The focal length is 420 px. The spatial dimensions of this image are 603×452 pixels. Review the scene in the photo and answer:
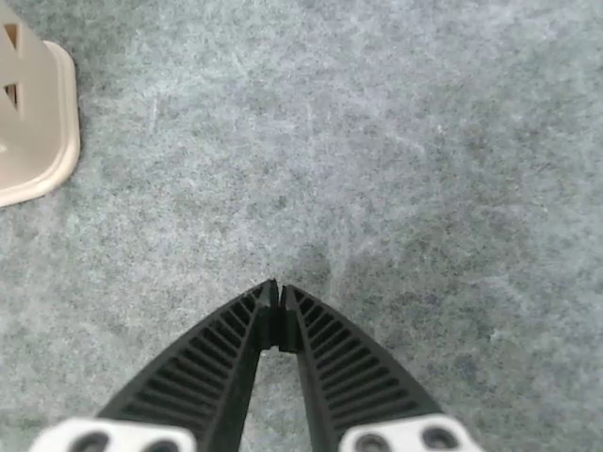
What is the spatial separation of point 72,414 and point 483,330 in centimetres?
13.6

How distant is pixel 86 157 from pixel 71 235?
1.22 inches

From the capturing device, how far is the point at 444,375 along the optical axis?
5.09 inches

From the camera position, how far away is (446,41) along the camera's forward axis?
0.526 ft

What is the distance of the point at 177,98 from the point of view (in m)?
0.167

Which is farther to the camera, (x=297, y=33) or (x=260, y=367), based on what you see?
(x=297, y=33)

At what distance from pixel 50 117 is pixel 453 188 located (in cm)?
14.6

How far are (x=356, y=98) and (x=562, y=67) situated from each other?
73 mm

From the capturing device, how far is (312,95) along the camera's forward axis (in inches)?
6.34

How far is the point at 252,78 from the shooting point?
166 mm

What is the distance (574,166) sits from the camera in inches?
5.56

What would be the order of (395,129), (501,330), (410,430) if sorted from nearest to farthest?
(410,430), (501,330), (395,129)

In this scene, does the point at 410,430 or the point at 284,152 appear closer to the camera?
the point at 410,430

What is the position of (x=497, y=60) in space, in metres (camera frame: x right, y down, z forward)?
(0.068, -0.060, 0.155)

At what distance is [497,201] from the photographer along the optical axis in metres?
0.141

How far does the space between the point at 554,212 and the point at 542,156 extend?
2.0 centimetres

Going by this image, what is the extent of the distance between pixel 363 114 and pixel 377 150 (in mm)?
15

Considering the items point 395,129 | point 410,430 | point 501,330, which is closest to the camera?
point 410,430

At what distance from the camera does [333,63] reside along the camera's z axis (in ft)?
0.537

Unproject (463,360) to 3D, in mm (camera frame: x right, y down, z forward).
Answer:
(47, 41, 130)

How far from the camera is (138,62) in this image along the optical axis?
6.85 inches

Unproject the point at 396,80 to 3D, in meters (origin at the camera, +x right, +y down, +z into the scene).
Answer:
(0.032, -0.054, 0.158)
